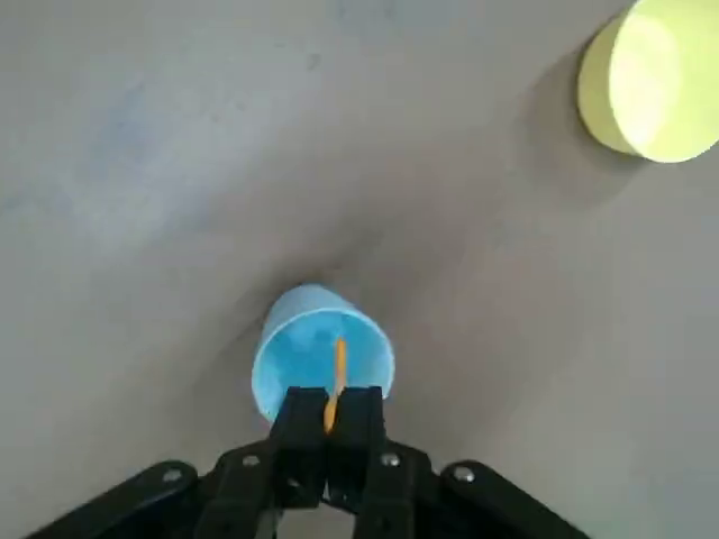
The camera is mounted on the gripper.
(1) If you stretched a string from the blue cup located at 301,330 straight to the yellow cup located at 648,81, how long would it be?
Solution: 32.8 centimeters
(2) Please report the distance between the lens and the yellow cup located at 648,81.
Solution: 33.5 centimeters
